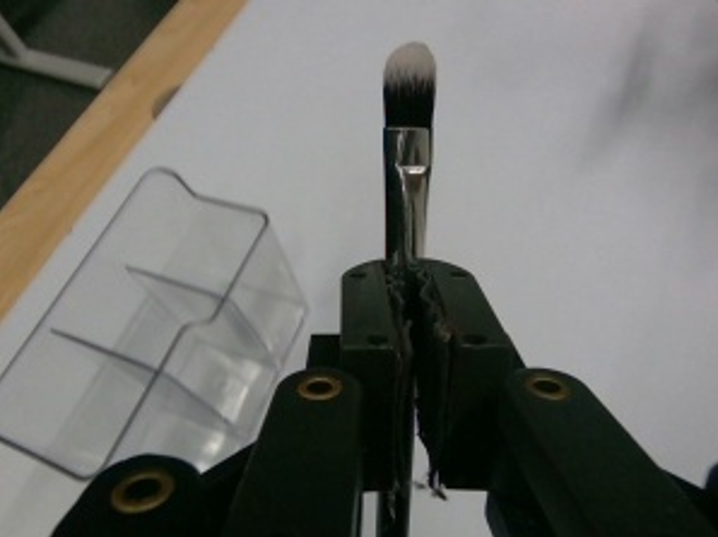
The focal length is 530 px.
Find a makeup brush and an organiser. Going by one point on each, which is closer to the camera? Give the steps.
Makeup brush: at (408, 140), depth ≈ 8.9 cm
Organiser: at (179, 347), depth ≈ 19.3 cm
Depths: 8.9 < 19.3
Closer to the camera: makeup brush
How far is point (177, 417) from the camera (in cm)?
20.7
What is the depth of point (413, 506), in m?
0.249
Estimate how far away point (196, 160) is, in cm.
38.2
